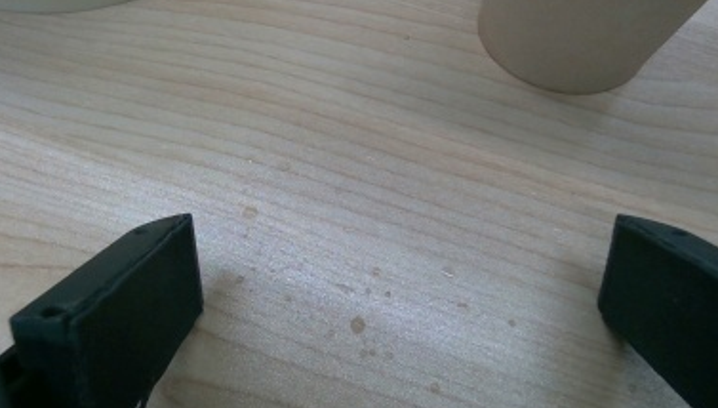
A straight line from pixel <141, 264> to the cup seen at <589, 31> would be 11.3 centimeters long.
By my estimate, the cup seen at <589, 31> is 10.3 centimeters from the camera.
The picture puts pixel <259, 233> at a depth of 10.7 centimeters.
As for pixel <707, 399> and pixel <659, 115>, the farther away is pixel <659, 115>.
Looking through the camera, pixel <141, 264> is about 6.6 centimeters away.
